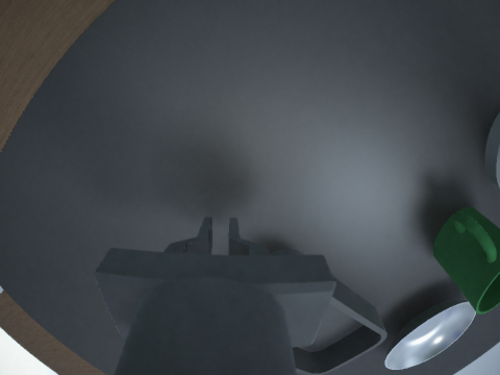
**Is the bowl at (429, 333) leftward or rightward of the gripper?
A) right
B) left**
A

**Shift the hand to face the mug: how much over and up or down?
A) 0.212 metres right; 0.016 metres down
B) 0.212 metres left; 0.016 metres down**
A

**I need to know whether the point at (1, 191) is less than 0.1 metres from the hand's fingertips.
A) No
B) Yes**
A

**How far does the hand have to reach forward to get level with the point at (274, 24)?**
0.016 metres.

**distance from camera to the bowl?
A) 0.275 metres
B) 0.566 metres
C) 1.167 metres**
A

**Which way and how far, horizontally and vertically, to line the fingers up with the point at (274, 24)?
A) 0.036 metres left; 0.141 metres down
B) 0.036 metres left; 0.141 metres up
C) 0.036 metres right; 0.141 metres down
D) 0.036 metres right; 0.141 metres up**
D

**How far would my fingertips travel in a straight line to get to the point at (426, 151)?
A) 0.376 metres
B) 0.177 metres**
B

